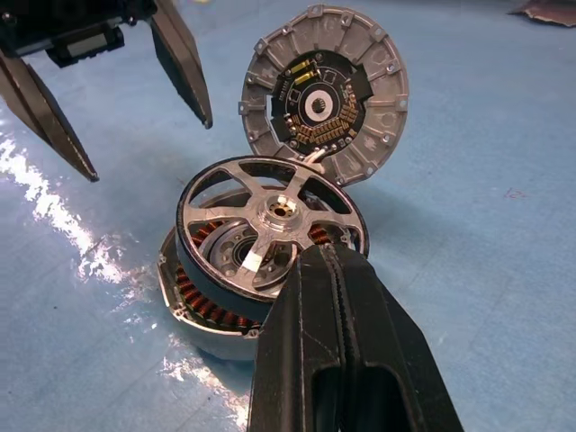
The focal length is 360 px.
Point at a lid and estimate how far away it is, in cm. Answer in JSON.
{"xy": [322, 103], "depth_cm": 19.2}
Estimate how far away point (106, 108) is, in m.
0.38
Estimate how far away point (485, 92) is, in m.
0.31
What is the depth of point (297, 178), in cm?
17.7
